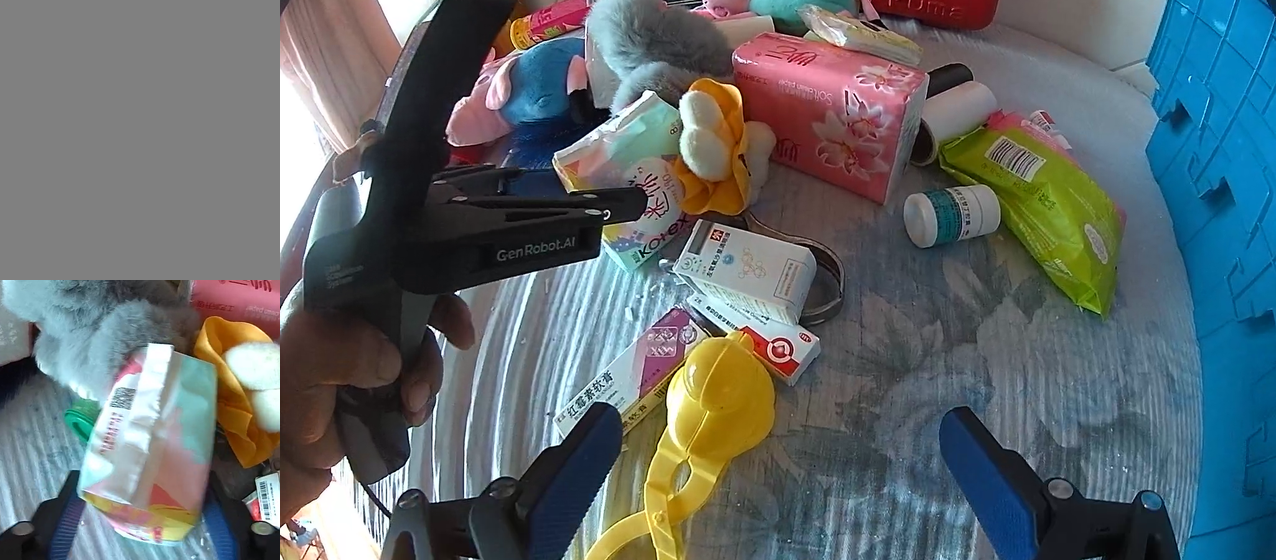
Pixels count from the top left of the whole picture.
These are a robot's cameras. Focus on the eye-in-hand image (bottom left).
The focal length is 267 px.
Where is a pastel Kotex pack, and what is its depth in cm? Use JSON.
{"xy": [153, 432], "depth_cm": 9.7}
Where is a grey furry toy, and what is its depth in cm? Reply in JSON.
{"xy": [79, 284], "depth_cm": 10.7}
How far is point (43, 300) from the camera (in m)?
0.11
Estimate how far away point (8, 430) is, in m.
0.18
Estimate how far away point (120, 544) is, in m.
0.15
